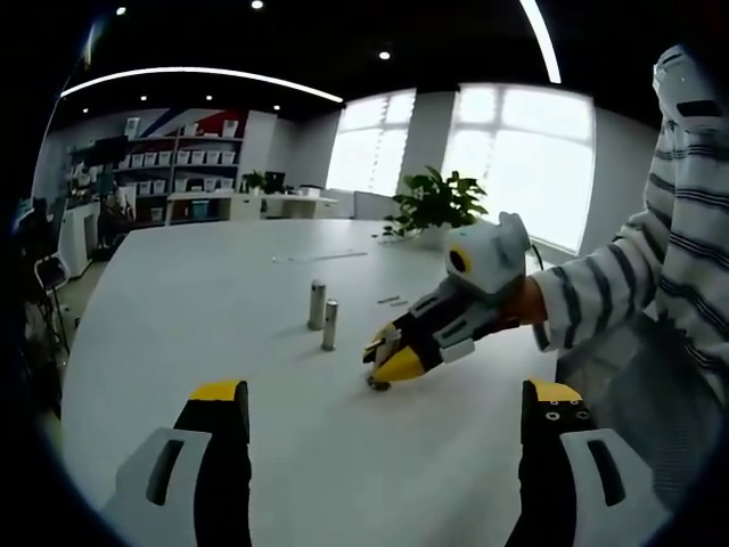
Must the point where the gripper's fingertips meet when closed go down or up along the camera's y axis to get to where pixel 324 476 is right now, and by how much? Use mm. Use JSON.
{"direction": "down", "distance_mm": 84}

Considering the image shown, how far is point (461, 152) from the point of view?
2484mm

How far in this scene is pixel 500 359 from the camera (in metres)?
0.308

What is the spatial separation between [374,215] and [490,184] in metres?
1.465

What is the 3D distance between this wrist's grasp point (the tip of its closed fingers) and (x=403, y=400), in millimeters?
122

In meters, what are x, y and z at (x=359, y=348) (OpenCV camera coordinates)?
(-0.027, 0.087, 0.289)

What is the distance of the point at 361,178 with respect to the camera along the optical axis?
3.717m

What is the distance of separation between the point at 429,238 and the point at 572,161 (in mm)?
2114

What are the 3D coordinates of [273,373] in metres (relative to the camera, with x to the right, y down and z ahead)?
(-0.109, 0.097, 0.214)

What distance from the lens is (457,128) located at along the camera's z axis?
8.041ft

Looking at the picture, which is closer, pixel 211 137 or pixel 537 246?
pixel 537 246

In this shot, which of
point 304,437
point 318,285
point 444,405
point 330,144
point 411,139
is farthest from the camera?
point 330,144

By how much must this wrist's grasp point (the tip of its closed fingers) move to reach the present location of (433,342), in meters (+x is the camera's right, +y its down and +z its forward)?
(0.044, -0.001, 0.093)

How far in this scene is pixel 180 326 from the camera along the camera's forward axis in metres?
0.226

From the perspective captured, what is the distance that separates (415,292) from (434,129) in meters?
2.919

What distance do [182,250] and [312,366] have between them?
0.516 meters

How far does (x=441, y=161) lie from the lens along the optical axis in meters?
2.635

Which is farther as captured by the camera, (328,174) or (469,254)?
(328,174)

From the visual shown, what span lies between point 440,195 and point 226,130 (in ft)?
16.551

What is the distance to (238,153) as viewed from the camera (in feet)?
12.959

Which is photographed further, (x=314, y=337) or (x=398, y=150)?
(x=398, y=150)

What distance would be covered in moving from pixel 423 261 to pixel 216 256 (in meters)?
0.604

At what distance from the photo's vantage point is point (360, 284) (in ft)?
1.590

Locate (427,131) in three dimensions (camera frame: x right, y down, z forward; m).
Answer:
(0.604, -1.900, 2.672)

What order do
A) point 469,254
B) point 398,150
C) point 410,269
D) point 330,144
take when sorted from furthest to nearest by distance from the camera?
point 330,144, point 398,150, point 410,269, point 469,254

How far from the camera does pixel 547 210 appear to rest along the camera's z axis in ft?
6.447

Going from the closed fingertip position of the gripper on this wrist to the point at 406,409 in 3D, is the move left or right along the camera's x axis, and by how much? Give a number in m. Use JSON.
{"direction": "right", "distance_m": 0.020}
